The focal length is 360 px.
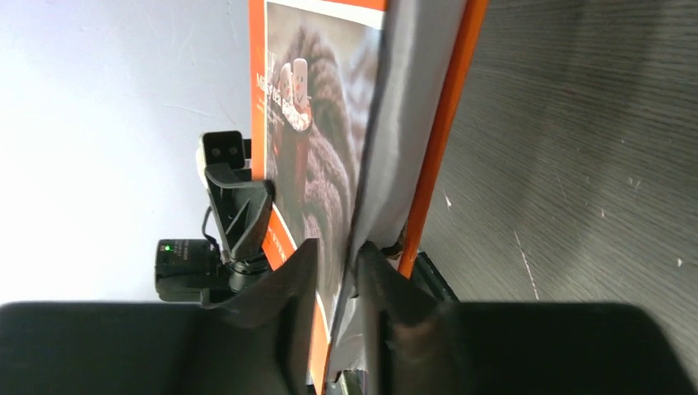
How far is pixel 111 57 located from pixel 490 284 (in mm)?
598

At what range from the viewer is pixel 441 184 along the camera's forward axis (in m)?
0.332

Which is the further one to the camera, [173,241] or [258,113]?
[173,241]

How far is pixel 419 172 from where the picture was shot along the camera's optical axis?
12.2 cm

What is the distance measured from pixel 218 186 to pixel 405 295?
0.260 m

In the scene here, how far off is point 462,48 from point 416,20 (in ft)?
0.056

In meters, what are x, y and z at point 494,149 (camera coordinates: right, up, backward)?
(0.099, 0.035, -0.236)

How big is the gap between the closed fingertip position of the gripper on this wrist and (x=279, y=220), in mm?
102

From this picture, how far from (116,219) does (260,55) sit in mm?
564

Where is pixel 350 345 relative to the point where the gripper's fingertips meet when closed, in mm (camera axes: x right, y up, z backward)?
(6, -49, -17)

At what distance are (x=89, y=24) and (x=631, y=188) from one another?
65.2 centimetres

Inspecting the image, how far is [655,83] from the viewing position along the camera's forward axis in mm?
126

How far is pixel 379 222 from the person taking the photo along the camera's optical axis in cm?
13.1

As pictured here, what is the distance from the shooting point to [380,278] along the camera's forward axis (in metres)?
0.099

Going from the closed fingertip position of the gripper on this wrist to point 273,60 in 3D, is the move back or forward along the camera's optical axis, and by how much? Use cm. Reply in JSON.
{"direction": "forward", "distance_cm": 5.7}

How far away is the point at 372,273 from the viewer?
0.108 m

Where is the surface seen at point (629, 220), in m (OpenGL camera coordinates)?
(0.120, -0.008, -0.149)

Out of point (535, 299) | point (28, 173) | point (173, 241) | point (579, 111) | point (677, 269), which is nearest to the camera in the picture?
point (677, 269)

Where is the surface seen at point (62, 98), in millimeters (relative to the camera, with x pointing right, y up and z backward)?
(-431, 158, -536)

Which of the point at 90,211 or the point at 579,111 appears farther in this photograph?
the point at 90,211

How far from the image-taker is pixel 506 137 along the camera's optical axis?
8.64 inches

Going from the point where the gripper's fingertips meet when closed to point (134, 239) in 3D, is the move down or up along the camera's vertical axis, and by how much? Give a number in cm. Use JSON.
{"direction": "down", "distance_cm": 5.4}

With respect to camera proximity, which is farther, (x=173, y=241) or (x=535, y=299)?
(x=173, y=241)

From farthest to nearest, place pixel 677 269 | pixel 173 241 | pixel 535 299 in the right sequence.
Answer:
pixel 173 241, pixel 535 299, pixel 677 269

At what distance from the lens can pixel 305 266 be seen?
124 mm

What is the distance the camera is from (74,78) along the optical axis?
1.735 feet

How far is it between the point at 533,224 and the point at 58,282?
0.817 metres
